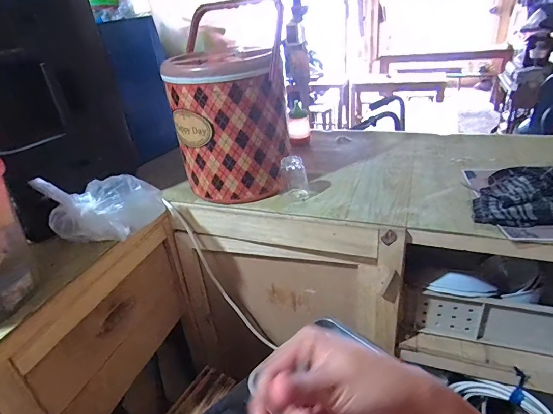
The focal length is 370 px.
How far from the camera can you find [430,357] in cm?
90.4

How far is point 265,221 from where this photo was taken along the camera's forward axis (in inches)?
33.62

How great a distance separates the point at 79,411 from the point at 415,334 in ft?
2.568

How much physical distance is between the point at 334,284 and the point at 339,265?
6.2 cm

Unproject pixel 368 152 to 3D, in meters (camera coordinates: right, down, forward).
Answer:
(0.274, -0.162, 1.093)

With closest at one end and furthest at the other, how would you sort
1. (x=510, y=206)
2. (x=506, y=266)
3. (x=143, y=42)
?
(x=510, y=206) → (x=506, y=266) → (x=143, y=42)

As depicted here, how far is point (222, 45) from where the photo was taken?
3.402 ft

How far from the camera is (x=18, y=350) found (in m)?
0.610

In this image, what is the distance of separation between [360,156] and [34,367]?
2.954 feet

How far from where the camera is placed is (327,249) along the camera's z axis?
832 millimetres

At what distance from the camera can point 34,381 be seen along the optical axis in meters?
0.644

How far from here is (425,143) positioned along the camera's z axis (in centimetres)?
112.4

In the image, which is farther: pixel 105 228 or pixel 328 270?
pixel 328 270

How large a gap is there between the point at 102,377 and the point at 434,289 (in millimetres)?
780

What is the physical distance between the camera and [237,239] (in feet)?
3.027

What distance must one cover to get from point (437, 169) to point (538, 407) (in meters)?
0.593

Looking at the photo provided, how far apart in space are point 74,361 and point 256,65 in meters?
0.704

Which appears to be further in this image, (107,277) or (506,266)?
(506,266)

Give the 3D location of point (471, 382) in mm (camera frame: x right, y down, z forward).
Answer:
(477, 428, 901)

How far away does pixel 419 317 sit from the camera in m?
0.917

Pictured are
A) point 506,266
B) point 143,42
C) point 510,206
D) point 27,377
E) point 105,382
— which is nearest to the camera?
point 27,377

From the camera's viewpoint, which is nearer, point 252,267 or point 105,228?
point 105,228

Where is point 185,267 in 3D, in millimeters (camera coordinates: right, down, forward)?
(-256, 170, 1032)
